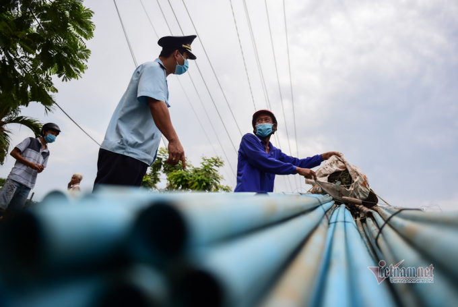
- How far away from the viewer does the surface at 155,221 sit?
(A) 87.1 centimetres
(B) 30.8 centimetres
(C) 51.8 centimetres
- A
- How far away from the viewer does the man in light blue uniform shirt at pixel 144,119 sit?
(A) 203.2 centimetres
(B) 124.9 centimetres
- A
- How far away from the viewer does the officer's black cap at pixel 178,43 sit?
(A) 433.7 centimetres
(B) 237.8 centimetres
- B
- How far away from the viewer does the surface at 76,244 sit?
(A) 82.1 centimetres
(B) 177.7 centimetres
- A
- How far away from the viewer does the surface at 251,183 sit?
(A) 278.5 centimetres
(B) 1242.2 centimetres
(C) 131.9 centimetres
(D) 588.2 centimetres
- A
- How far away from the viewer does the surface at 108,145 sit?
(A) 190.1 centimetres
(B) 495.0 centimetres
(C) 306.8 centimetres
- A
